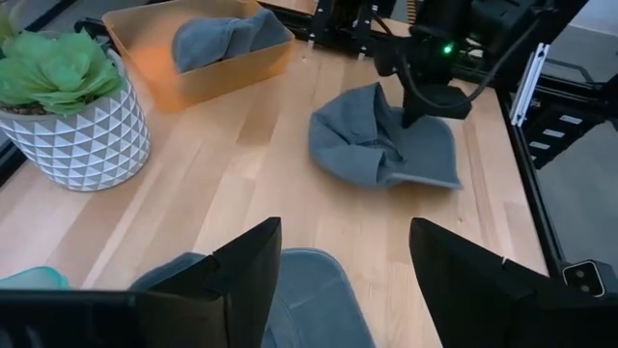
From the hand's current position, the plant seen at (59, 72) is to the left.
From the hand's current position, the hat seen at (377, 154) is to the right.
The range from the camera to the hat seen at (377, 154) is 409 millimetres.
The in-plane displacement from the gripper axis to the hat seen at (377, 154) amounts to 74 millimetres to the right and 56 millimetres down.
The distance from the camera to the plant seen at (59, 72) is 289 millimetres.
